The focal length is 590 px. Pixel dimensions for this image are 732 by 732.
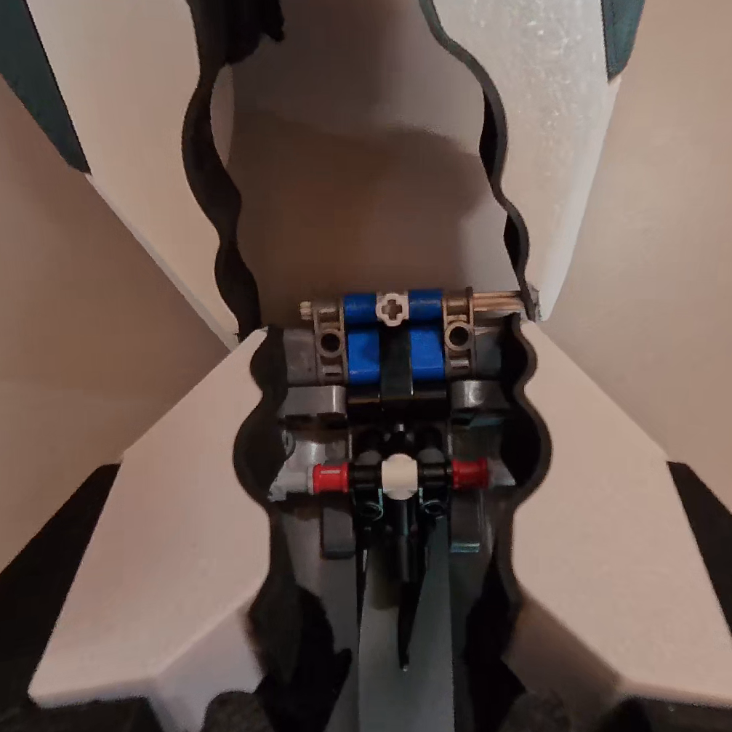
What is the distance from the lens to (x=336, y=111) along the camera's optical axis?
0.590ft

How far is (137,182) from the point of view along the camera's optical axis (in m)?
0.114

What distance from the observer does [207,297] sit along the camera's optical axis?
0.438ft

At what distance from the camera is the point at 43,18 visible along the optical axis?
0.095m

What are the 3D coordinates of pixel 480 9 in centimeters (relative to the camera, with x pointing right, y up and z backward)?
(1.8, 5.5, -9.3)

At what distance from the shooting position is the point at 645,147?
16.9 cm

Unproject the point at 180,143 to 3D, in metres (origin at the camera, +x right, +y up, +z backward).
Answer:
(-0.033, 0.040, -0.109)

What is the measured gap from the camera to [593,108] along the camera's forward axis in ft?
0.339

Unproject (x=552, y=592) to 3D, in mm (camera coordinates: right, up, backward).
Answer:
(23, -28, -69)

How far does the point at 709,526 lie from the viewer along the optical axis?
78 mm

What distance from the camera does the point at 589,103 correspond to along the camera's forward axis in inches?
4.04

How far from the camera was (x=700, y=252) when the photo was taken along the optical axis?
0.531ft
